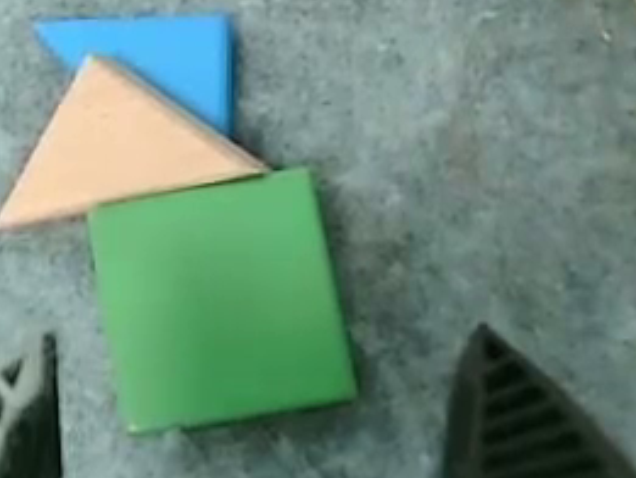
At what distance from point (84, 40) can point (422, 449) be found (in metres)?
0.08

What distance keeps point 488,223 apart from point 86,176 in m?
0.06

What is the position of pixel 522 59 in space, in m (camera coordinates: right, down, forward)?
(0.030, -0.026, 0.166)

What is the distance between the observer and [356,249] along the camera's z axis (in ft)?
0.53

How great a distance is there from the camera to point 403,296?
0.522ft

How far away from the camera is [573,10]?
16.7 cm

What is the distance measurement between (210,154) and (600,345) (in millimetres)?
59

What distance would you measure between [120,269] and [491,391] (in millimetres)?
58

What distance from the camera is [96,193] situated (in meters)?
0.15

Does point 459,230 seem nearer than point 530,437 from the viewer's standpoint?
No

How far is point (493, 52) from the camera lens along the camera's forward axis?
0.548 ft

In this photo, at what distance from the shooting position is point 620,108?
163 mm

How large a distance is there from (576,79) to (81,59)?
0.240 feet

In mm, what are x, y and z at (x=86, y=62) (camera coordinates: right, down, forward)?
(-33, -26, 156)

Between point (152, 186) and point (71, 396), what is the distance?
0.03m

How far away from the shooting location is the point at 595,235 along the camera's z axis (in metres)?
0.16

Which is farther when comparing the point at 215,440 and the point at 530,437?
the point at 215,440

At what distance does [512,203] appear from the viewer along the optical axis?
16.1 cm

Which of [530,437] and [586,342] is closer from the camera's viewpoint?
[530,437]

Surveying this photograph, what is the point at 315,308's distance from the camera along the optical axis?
0.488 feet

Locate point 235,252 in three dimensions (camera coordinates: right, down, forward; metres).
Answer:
(-0.011, 0.002, 0.150)
